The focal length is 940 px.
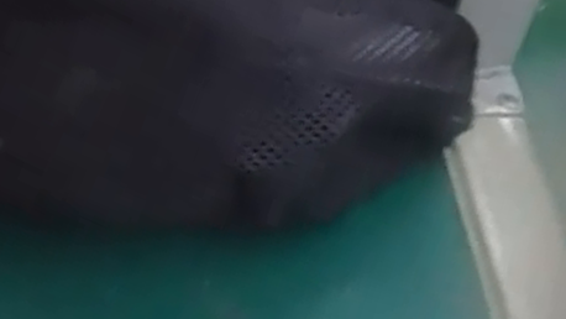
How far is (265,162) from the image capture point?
15.35 inches

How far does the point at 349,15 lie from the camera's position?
403 millimetres

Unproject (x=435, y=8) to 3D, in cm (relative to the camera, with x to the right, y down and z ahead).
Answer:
(6.8, -6.8, 42.5)

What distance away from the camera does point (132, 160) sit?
15.75 inches

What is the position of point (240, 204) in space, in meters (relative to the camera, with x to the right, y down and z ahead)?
(-0.018, 0.019, 0.400)

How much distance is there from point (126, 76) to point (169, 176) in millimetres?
46

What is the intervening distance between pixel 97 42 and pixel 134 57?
17 mm

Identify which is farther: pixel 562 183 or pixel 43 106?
pixel 562 183

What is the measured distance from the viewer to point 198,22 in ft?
1.281

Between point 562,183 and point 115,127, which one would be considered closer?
point 115,127

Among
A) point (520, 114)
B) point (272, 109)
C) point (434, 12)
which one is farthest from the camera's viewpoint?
point (520, 114)

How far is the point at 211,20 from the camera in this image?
391 millimetres

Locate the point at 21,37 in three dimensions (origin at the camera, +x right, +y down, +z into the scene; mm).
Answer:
(-112, -52, 394)

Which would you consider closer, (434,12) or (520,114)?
(434,12)

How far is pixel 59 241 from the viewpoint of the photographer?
407 mm

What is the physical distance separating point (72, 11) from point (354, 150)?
132 mm

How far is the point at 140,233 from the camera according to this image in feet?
1.332

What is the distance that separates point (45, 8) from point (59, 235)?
9.9 cm

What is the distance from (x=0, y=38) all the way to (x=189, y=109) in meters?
0.088

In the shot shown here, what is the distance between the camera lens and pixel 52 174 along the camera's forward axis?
40.2cm

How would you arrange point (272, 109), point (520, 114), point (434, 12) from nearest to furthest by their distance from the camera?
point (272, 109) < point (434, 12) < point (520, 114)

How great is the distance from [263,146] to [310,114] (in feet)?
0.084

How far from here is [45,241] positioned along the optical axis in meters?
0.406
